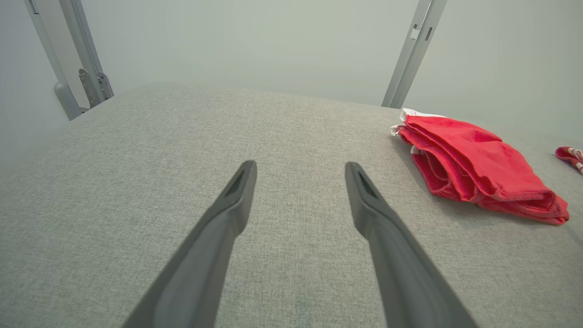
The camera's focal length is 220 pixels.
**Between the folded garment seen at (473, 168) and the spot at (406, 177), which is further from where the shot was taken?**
the spot at (406, 177)

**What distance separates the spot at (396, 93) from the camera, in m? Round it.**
roughly 0.73 m

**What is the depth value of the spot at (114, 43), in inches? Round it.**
roughly 27 in

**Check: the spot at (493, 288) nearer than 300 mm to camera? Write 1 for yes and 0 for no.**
1

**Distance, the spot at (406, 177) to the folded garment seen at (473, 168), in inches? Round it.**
roughly 3 in

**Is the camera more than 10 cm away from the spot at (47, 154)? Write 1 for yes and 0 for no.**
1

